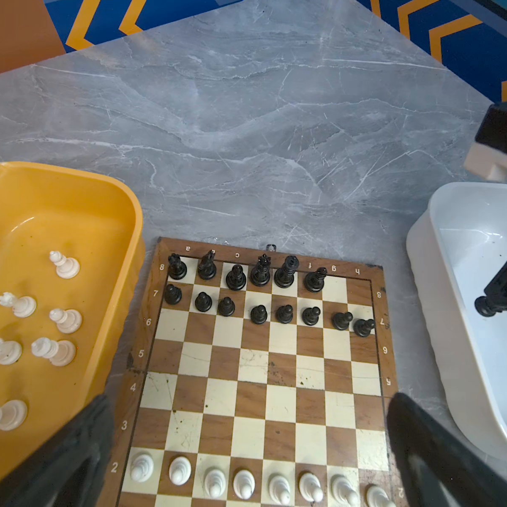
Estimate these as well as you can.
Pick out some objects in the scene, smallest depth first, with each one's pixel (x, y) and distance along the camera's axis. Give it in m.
- white chess piece: [309, 486], 0.206 m
- white chess piece: [244, 481], 0.209 m
- white chess piece: [61, 352], 0.239 m
- wooden chessboard: [234, 379], 0.244 m
- white chess piece: [69, 321], 0.251 m
- white chess piece: [67, 268], 0.271 m

